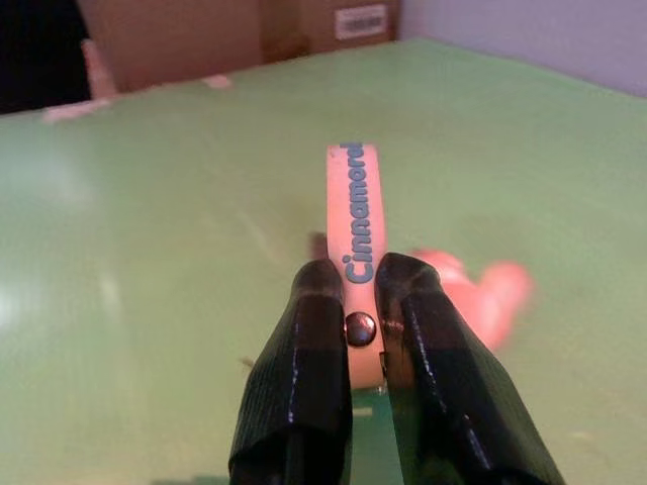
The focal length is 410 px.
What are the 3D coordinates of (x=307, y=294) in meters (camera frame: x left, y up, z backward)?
(0.003, -0.009, -0.080)

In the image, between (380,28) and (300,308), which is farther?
(380,28)

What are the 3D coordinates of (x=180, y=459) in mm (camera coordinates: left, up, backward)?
(40, -59, -113)

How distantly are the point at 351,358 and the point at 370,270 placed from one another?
21mm

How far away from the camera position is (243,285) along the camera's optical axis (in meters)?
0.167

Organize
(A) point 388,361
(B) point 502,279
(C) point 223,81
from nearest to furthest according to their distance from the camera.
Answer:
(A) point 388,361 < (B) point 502,279 < (C) point 223,81

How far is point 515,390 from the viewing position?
0.064 meters

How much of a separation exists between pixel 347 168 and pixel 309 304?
5.5 centimetres

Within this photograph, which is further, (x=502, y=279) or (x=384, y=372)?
(x=502, y=279)

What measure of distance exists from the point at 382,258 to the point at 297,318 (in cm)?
3.3

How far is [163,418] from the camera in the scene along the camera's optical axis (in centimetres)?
12.3

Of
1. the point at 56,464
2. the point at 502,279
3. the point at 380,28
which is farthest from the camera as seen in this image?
the point at 380,28

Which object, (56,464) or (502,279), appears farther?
(502,279)

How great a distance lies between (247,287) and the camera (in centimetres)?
16.6

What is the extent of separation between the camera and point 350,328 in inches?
3.67

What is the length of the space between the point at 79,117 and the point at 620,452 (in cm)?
38.6

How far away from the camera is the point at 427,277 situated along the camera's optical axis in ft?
0.270

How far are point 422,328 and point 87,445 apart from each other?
107mm

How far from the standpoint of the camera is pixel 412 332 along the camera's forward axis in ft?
0.221

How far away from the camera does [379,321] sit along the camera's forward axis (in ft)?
0.303

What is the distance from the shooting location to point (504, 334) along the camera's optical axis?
13.9 centimetres

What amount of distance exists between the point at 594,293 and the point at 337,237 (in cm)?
11.6

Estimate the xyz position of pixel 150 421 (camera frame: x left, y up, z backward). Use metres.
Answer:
(0.052, -0.052, -0.122)
